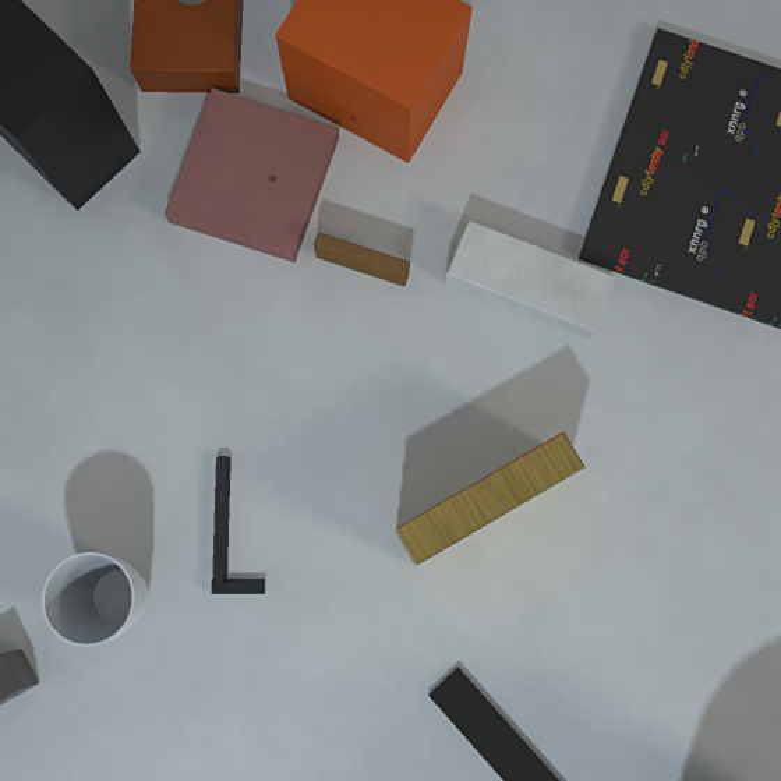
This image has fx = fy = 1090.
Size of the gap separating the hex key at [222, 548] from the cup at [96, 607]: 3.9 cm
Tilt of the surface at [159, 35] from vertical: 90 degrees
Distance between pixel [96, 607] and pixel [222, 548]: 8.7 cm
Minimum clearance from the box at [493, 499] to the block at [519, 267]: 7.5 cm
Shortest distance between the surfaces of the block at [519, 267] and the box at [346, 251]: 2.4 cm
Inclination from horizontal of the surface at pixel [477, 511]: 0 degrees
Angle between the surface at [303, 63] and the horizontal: 90 degrees
